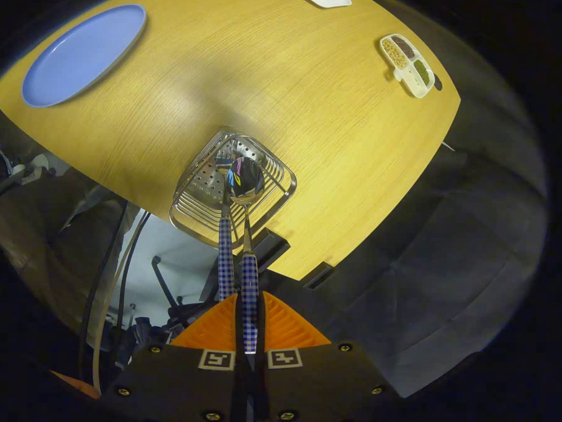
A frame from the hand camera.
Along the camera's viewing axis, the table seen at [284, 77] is 0.205 m out.
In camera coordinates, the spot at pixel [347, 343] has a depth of 0.070 m.
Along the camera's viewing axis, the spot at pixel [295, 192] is 0.305 m out.
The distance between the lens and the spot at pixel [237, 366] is 0.057 m.
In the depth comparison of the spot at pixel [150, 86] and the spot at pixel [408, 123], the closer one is the spot at pixel [150, 86].
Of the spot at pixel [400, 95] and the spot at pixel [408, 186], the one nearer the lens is the spot at pixel [400, 95].
